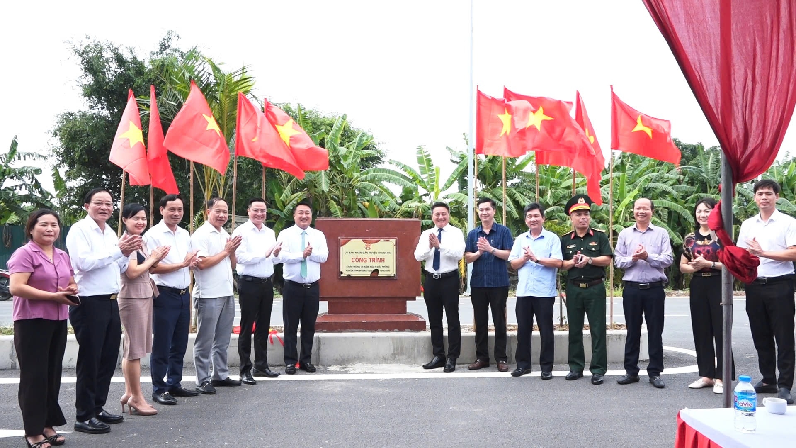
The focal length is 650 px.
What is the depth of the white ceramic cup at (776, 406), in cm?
279.3
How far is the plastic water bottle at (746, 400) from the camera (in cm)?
251.2
